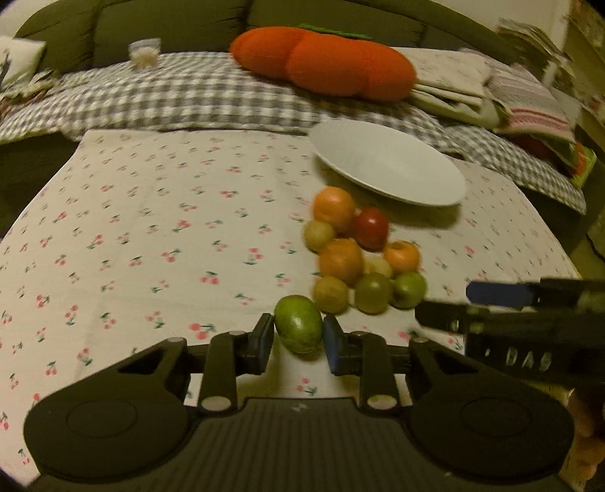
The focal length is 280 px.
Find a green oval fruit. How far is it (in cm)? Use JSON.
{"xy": [299, 324], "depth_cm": 14.6}
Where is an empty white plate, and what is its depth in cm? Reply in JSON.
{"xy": [390, 167], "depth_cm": 37.6}
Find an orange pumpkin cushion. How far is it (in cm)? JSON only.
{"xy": [325, 63], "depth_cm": 34.8}
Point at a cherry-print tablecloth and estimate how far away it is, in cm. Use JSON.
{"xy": [132, 235], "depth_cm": 22.7}
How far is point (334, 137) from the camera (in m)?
0.359
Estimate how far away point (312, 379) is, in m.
0.165
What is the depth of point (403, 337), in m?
0.196
